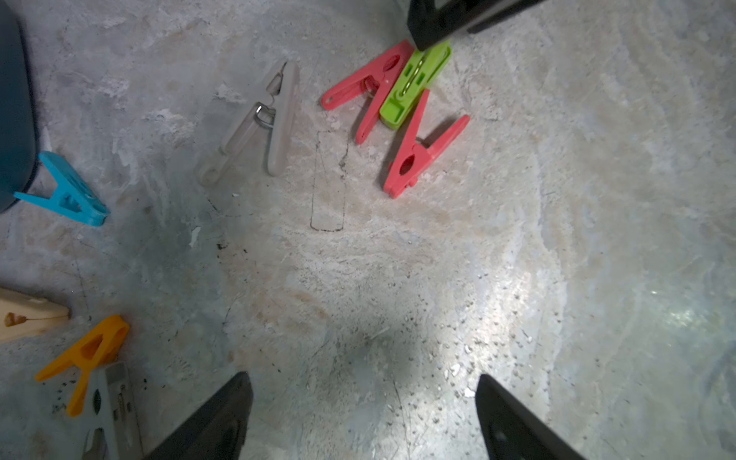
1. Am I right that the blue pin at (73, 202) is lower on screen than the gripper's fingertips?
Nope.
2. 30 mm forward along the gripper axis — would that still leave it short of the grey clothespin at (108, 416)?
Nope.
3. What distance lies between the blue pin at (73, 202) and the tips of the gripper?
188 mm.
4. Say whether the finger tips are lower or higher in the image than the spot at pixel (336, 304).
Lower.
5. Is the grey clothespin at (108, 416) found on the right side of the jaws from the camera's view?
Nope.
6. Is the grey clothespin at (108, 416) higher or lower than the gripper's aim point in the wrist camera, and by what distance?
50 mm down.
